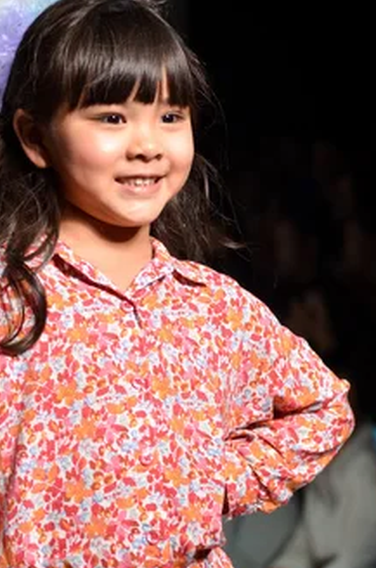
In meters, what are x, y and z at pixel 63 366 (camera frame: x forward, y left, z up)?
(3.31, 0.12, -0.08)

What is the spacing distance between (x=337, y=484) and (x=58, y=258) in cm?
288

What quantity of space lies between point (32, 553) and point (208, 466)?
29 cm

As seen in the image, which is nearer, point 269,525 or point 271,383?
point 271,383

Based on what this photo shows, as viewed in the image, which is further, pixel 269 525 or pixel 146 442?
pixel 269 525

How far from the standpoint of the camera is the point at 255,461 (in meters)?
3.67

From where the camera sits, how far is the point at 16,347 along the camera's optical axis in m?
3.26

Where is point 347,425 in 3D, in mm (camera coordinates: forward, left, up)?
(3868, -184, -163)

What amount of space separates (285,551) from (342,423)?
259 centimetres

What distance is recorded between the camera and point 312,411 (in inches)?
151

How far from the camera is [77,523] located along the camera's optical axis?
3.27m

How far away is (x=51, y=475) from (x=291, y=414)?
24.2 inches

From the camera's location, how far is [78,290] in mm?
3396

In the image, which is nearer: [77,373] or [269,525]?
[77,373]

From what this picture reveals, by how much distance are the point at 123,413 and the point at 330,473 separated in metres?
2.95

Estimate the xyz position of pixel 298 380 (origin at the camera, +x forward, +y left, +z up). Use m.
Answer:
(3.80, -0.13, -0.11)

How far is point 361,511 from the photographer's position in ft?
20.3

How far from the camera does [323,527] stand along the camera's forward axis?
6277mm

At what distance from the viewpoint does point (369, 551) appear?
6145 mm

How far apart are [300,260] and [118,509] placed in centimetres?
313

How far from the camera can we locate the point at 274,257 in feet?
21.3
